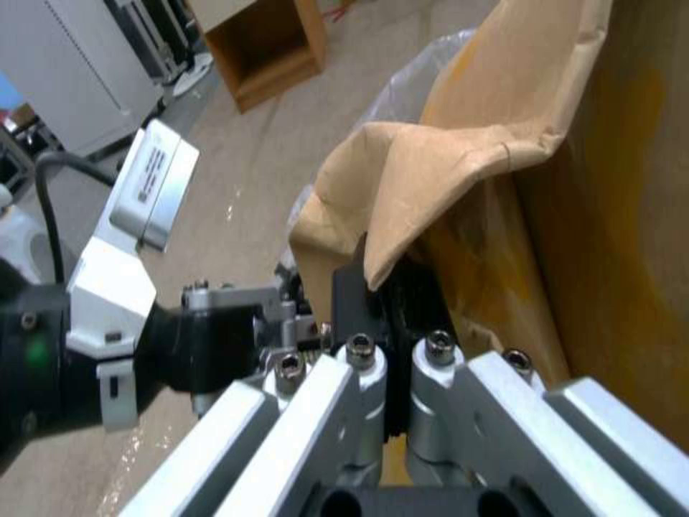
1. Depth-wise, which is further back, the point at (509, 313) or the point at (26, 126)?
point at (26, 126)
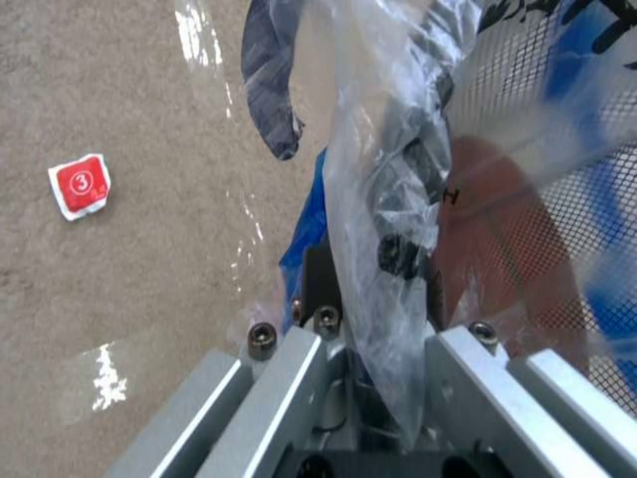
2. Depth-wise, which is further back, the point at (542, 65) or the point at (212, 206)?
point at (212, 206)
